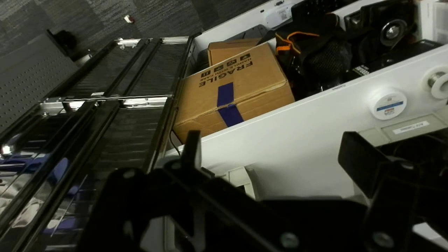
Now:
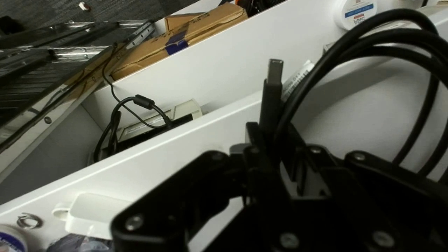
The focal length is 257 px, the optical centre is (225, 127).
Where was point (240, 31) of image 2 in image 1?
[284, 114]
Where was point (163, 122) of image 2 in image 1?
hidden
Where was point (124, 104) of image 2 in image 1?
hidden
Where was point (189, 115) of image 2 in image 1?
[242, 186]
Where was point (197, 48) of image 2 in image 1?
[250, 127]
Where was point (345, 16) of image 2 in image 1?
[377, 110]
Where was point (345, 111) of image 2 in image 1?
out of view
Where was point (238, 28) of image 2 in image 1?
[283, 112]
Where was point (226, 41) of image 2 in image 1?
[273, 121]
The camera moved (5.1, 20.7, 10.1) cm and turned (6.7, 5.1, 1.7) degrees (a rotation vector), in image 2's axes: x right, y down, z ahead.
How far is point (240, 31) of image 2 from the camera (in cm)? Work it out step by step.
Same point in image 1: (284, 114)
Lens distortion: small
Corrected for the turn = (284, 114) rotated by (-6.7, -5.1, -1.7) degrees = (260, 143)
Parallax in y = 143 - 31 = 112 px
Pixels from centre = 143 - 127 = 16 px
Depth = (focal length * move down - pixels from centre * move ahead) / parallax = (257 * 20.7 - 16 * 10.1) / 112 = (5319.9 - 161.6) / 112 = 5158.3 / 112 = 46.1 cm
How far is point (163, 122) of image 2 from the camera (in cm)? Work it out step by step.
Same point in image 1: hidden, so can't triangulate
Depth by eye: about 43.1 cm
